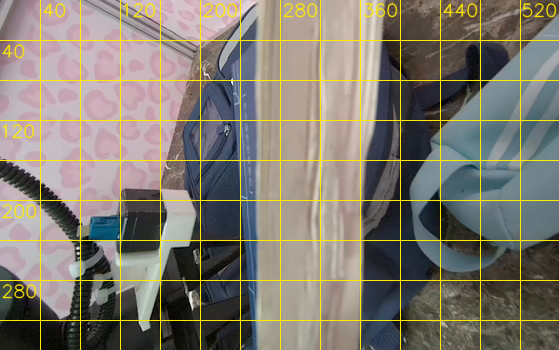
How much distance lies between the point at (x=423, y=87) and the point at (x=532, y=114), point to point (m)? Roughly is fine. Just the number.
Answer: 0.12
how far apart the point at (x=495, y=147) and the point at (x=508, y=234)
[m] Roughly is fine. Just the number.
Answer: 0.05
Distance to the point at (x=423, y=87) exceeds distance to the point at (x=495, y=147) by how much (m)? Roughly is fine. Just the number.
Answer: 0.10
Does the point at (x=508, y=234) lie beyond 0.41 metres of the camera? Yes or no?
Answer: no
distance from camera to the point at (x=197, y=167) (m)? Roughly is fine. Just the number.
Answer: 0.49
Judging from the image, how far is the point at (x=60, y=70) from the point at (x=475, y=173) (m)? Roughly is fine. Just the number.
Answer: 0.85
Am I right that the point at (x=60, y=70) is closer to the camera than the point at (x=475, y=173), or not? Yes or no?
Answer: no
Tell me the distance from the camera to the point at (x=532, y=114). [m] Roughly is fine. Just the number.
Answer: 0.17
